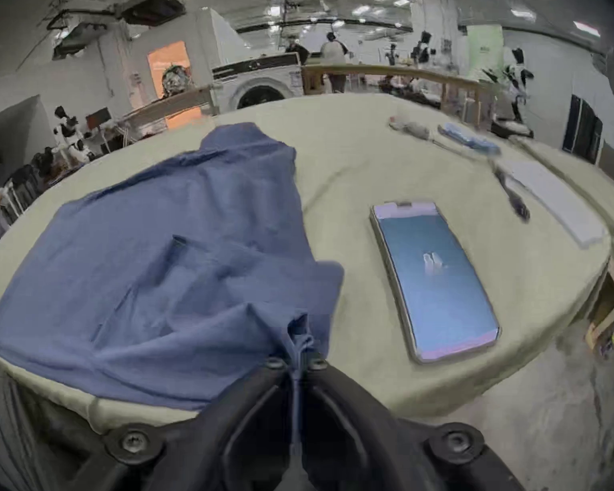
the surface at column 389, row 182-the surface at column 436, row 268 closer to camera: the surface at column 436, row 268
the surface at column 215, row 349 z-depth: 16 centimeters
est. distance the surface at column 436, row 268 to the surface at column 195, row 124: 105 centimeters
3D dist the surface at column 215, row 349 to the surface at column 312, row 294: 9 centimeters
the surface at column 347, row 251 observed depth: 19 centimeters
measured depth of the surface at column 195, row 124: 84 centimeters
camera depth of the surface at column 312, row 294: 17 centimeters
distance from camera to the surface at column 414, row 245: 18 centimeters
